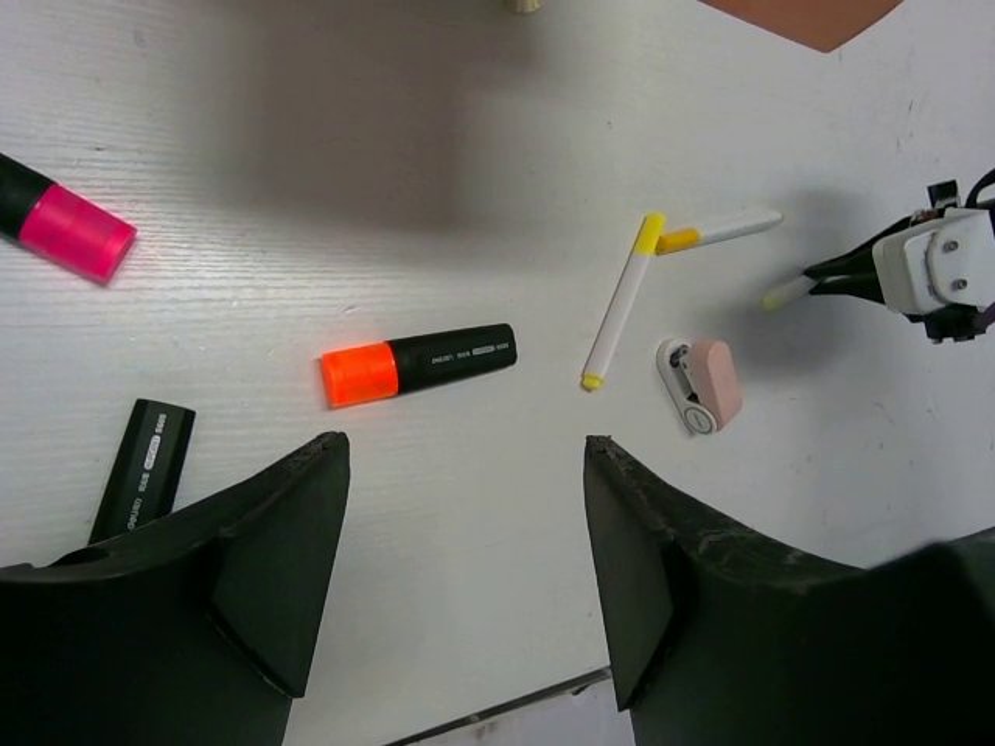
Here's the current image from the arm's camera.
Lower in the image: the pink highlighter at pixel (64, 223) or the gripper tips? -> The gripper tips
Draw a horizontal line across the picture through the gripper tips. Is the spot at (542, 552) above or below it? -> Below
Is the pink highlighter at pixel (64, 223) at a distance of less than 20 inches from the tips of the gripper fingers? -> Yes
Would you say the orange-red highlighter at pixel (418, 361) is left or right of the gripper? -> Left
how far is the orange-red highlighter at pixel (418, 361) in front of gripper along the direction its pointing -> 119 millimeters
